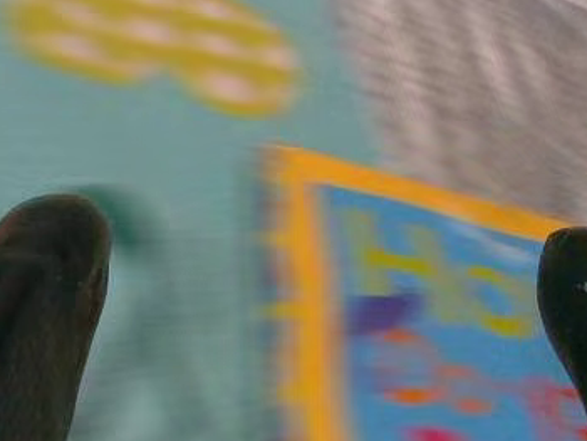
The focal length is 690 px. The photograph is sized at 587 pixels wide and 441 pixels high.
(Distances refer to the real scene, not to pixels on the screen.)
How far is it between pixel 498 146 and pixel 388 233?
111 millimetres

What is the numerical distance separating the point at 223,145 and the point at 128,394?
0.11 meters

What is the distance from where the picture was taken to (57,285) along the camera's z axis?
0.08 meters

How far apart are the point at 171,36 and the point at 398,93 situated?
0.11 metres

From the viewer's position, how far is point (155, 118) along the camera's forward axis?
24.4cm

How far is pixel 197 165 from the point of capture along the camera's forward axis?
23.4cm

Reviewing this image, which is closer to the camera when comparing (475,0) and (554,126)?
(554,126)

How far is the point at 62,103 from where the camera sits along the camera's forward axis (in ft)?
0.77

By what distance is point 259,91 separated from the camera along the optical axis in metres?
0.28

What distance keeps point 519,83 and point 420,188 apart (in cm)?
13.9

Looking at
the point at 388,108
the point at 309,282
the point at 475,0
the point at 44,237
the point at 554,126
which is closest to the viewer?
the point at 44,237

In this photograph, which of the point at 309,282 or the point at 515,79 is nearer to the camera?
the point at 309,282

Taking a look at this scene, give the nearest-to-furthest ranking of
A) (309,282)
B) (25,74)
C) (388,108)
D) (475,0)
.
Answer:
(309,282)
(25,74)
(388,108)
(475,0)

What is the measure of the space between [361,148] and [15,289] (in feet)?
0.70

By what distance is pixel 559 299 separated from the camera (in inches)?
3.90

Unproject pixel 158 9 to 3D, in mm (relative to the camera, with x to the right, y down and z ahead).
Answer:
(-58, -92, 291)

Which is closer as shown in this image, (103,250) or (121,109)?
(103,250)

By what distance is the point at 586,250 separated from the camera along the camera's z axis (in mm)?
93

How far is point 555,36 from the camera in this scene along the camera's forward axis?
42.6 cm

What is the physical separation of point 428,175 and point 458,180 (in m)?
0.01

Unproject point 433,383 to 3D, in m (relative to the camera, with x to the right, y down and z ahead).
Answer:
(0.040, 0.046, 0.198)

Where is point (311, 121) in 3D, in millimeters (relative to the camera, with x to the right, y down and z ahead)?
(7, -40, 275)

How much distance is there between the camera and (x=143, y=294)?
18.5 centimetres
